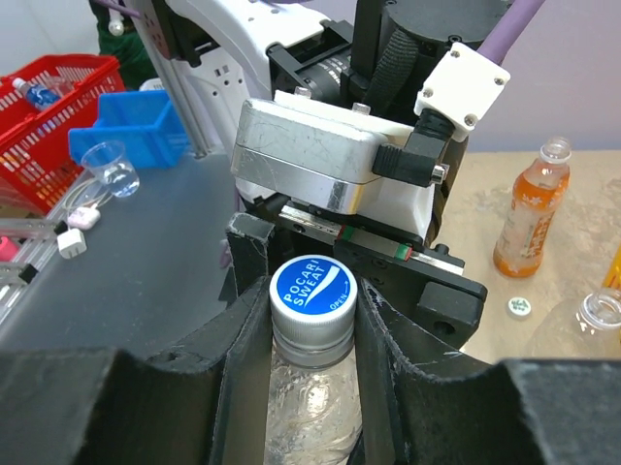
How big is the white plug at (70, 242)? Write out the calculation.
Real size ~ 5.3 cm
Endpoints: (65, 231), (77, 255)
Apparent size = sqrt((77 - 65)**2 + (255 - 231)**2) = 27 px
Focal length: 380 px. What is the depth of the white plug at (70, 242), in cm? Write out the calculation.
Distance from the camera = focal length * real size / apparent size = 380 * 5.3 / 27 = 74.6 cm
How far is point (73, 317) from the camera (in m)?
0.629
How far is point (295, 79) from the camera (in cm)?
23.7
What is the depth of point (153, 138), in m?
0.796
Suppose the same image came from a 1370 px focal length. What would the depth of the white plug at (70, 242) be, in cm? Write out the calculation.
Distance from the camera = focal length * real size / apparent size = 1370 * 5.3 / 27 = 268.9 cm
